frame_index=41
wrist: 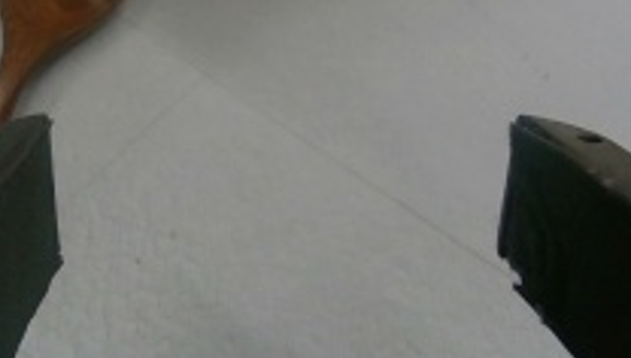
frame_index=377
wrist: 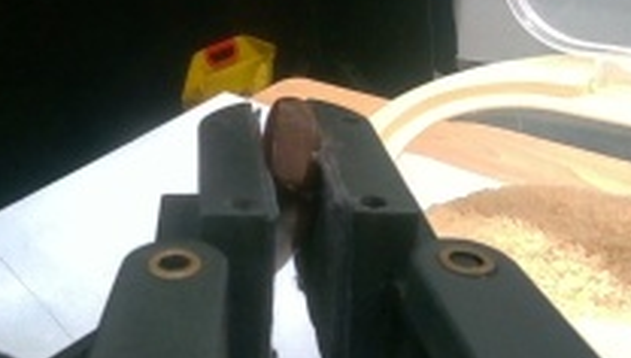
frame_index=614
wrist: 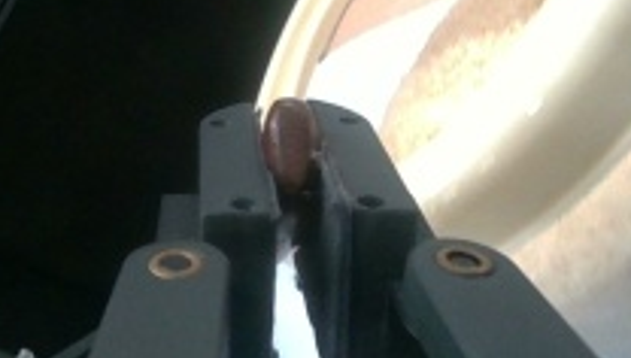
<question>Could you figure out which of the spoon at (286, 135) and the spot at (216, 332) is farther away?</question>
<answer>That would be the spoon at (286, 135).</answer>
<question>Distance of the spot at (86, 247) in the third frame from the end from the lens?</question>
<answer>The spot at (86, 247) in the third frame from the end sits about 6.5 inches away.</answer>
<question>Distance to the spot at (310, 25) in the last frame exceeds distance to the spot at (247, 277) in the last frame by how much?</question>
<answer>It's 8.4 inches farther away.</answer>
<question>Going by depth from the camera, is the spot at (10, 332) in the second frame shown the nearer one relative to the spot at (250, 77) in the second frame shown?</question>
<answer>yes</answer>
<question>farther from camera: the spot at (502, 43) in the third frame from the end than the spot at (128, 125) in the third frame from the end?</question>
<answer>yes</answer>
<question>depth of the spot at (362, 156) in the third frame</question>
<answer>Looks like 3.7 inches.</answer>
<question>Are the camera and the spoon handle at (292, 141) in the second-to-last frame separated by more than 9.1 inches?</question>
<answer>no</answer>
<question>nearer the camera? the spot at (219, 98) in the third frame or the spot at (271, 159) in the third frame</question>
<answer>Should be the spot at (271, 159) in the third frame.</answer>
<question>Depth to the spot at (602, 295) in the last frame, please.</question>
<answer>Estimated at 7.7 inches.</answer>
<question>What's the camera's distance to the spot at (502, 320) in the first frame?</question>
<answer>Approximately 6.8 inches.</answer>
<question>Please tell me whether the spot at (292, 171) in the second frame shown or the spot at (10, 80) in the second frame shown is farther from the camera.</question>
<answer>I think the spot at (10, 80) in the second frame shown.</answer>
